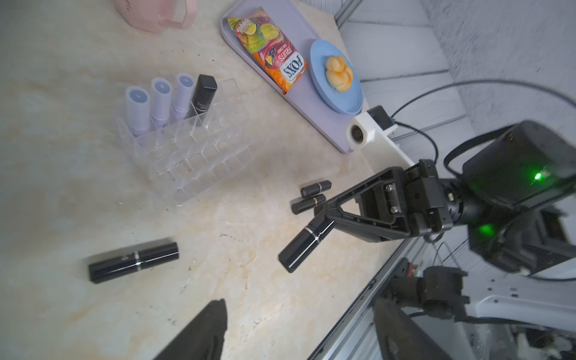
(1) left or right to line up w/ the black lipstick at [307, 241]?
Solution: right
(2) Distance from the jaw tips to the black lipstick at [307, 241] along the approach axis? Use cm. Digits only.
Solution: 8.3
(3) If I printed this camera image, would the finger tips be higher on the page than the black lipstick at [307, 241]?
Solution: no
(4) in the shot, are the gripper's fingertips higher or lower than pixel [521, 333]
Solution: higher
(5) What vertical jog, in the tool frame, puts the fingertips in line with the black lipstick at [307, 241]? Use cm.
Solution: down 3.5
